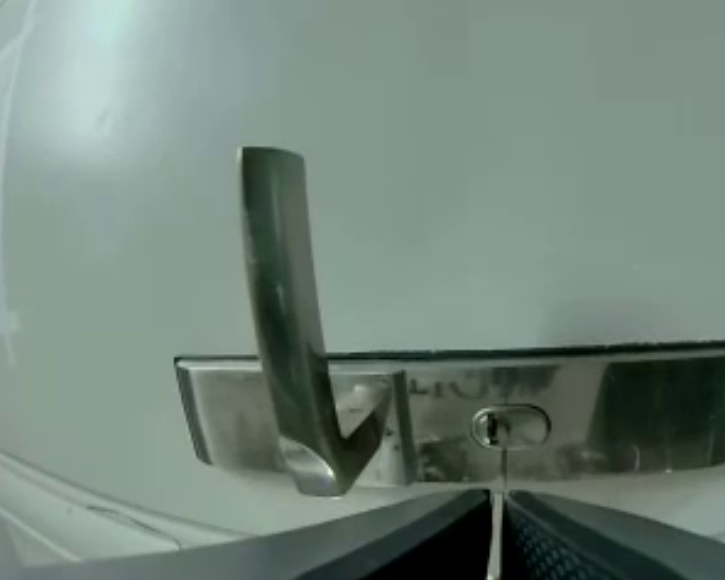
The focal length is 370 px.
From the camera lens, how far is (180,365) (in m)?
0.217

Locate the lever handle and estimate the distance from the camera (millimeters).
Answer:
[282, 304], 136 millimeters

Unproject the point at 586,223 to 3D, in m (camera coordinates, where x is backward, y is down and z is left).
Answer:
(-0.134, -0.030, -0.091)

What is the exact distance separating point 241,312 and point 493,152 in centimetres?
14.4

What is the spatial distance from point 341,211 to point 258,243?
0.175 feet

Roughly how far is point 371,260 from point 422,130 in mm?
62

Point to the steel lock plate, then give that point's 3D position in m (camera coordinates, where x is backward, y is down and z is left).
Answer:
(456, 407), at (-0.154, 0.052, -0.039)

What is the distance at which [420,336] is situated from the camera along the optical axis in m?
0.165

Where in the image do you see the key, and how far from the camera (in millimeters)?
(493, 573), 86 millimeters

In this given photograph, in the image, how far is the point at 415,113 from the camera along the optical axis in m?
0.159

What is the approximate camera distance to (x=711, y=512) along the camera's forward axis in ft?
0.379

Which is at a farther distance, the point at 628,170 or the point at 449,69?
the point at 449,69

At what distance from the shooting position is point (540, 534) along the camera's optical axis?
7.2 cm

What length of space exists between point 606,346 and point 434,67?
0.148 m

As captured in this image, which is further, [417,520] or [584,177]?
[584,177]

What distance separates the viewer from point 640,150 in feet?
0.403

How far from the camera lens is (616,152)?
12.7 centimetres

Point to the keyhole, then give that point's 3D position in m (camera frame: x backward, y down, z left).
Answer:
(510, 429), at (-0.145, 0.062, -0.062)

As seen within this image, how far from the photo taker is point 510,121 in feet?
0.472

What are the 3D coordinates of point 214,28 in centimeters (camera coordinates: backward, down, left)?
(-19.9, -14.5, 9.3)

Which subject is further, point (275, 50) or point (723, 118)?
point (275, 50)
